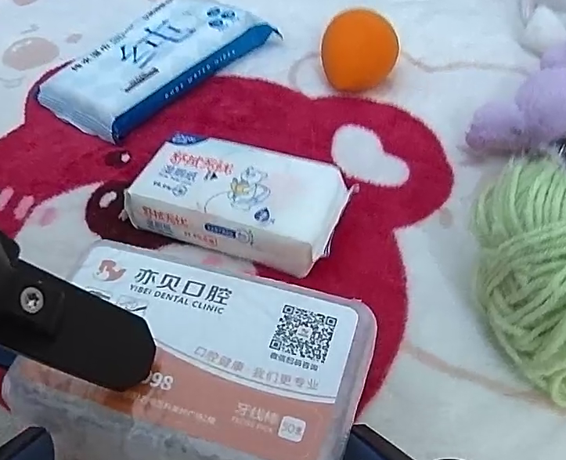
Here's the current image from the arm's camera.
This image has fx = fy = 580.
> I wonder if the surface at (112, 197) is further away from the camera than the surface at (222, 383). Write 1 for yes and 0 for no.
1
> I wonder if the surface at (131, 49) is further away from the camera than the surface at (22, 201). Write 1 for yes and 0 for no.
1
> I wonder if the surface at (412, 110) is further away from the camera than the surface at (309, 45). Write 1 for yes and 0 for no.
0
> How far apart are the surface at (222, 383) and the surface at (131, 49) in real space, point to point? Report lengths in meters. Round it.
0.25
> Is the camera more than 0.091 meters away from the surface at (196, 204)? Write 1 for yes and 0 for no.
1
